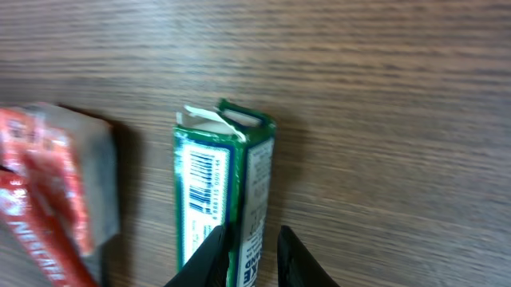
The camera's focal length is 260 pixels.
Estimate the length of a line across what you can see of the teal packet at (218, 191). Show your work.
True size ≈ 3.7 cm
Edge pixels: (175, 187), (267, 197)
Size in the image = sqrt((267 - 175)^2 + (197 - 187)^2) = 93 px
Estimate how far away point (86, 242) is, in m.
0.137
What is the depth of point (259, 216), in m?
0.105
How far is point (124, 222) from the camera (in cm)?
15.7
